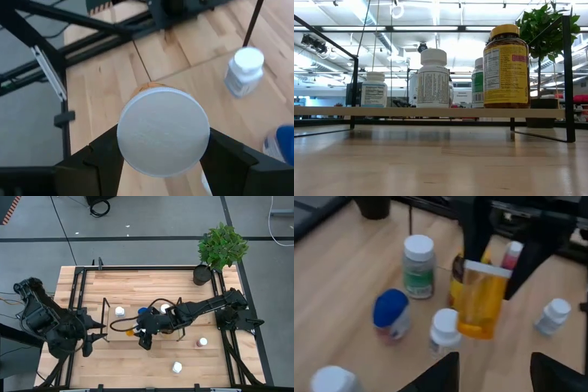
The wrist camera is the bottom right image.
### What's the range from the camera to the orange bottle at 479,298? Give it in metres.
About 0.220 metres

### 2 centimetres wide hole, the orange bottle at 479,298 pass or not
No

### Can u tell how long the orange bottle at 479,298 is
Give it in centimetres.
About 6.9 centimetres

